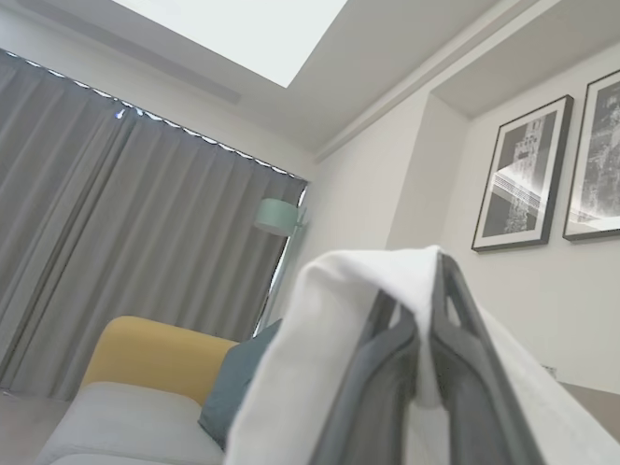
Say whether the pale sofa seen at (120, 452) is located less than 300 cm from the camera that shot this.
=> Yes
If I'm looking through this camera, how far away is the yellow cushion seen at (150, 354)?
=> Close to 275.6 cm.
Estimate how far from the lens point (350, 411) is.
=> Maybe 6.5 cm.
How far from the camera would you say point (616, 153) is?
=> 127.0 cm.
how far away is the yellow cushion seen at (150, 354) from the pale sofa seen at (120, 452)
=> Straight line: 128.6 cm.
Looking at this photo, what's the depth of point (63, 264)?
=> Looks like 349.8 cm.
